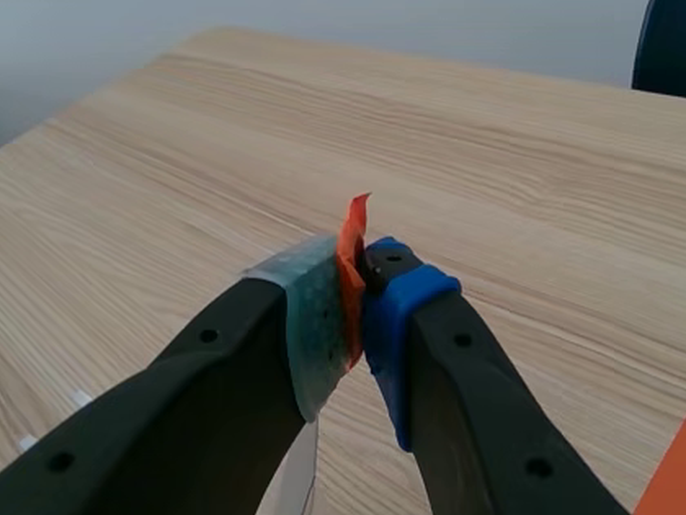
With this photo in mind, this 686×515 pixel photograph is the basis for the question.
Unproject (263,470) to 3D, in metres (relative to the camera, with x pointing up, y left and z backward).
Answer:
(-0.033, 0.012, -0.102)

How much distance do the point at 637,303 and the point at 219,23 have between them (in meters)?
0.837

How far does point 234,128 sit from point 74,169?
0.149 metres

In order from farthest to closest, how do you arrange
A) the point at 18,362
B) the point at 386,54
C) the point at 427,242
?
the point at 386,54 > the point at 18,362 > the point at 427,242

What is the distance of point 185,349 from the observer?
90 millimetres

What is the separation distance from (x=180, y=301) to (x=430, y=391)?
33.8cm

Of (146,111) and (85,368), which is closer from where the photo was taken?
(85,368)

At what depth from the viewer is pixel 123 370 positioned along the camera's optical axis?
1.243ft

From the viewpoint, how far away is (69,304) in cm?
44.1

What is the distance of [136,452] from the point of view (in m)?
0.070

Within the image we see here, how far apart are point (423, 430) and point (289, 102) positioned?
1.650 feet

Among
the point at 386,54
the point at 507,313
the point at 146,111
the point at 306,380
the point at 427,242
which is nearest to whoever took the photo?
the point at 306,380

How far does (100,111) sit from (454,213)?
43.5 centimetres

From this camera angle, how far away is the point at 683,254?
0.316 metres

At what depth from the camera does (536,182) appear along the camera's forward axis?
39.3cm

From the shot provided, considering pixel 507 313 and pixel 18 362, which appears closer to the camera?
pixel 507 313

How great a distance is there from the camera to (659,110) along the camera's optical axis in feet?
1.342

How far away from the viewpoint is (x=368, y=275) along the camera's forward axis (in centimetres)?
11.6

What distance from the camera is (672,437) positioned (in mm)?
249

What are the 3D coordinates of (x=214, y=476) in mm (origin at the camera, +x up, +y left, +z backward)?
(-29, 17, -87)

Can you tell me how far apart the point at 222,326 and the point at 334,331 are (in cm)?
3.0

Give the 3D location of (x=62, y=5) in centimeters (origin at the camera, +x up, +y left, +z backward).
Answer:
(37.0, 40.8, -97.4)
